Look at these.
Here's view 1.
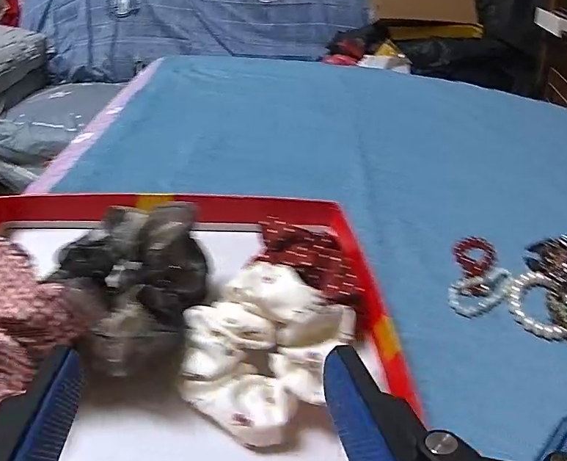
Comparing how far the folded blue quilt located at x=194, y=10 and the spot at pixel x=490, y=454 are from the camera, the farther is the folded blue quilt located at x=194, y=10.
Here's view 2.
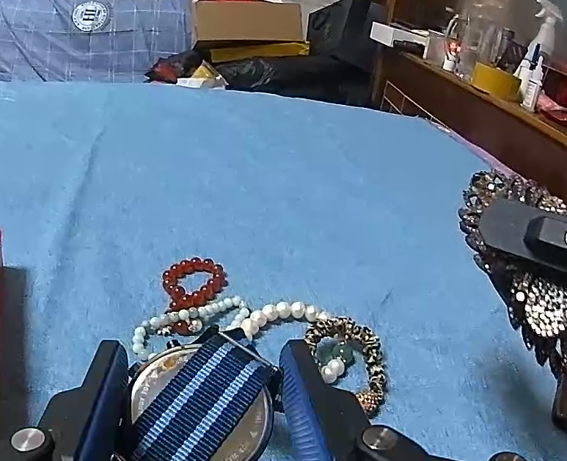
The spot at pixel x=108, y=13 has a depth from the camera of 1405 millimeters.
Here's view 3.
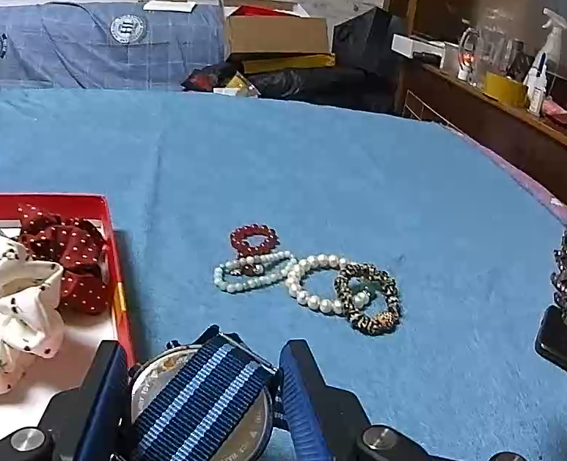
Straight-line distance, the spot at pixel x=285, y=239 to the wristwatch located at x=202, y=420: 291 millimeters.
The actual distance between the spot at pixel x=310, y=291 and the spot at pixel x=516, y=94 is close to 828 millimeters.
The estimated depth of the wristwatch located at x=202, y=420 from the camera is 99 millimeters.
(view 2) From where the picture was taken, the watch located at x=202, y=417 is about 99 millimeters away.
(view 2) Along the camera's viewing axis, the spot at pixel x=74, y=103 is 518 millimeters out.
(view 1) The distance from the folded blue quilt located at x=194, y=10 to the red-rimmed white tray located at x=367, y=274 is 1573 millimeters.
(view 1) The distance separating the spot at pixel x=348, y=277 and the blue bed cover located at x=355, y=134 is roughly 284 millimeters.
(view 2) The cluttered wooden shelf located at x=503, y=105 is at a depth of 780 millimeters.
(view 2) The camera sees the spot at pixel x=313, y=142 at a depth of 546 millimeters.
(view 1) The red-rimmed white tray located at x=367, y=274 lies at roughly 278 millimeters from the camera.
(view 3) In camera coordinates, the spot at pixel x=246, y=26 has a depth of 1384 millimeters.
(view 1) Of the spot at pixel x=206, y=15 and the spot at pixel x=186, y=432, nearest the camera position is the spot at pixel x=186, y=432.
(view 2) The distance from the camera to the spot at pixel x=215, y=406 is 102 millimeters.
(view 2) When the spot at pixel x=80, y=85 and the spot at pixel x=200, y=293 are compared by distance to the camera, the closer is the spot at pixel x=200, y=293.
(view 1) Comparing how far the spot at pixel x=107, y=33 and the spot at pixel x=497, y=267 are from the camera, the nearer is the spot at pixel x=497, y=267.
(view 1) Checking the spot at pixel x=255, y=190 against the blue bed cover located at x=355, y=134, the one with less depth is the spot at pixel x=255, y=190.
